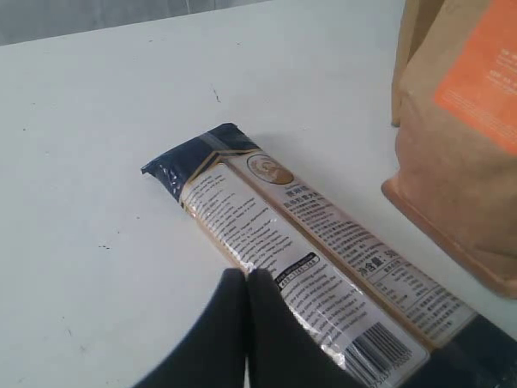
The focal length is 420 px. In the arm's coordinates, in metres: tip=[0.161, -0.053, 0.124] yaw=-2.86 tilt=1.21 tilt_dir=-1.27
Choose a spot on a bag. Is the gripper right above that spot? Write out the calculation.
Bag: pixel (454, 184)
Going straight down, the gripper lands: below the image
Error right in the image ≈ 0.129 m
Error up in the image ≈ 0.133 m
Image right, in the arm's axes = (cos(yaw), sin(yaw)) = (cos(-2.86), sin(-2.86)) = (-0.961, -0.278)
Image up, in the arm's axes = (-sin(yaw), cos(yaw)) = (0.278, -0.961)
Move = error right * image right + error up * image up = 0.129 * (-0.961, -0.278) + 0.133 * (0.278, -0.961) = (-0.087, -0.164) m
Goal = tip + move = (0.161, -0.053) + (-0.087, -0.164) = (0.074, -0.217) m
Distance to move = sqrt((-0.087)^2 + (-0.164)^2) = 0.186 m
Lined up (within 0.02 m)? 0.186 >= 0.02, so no
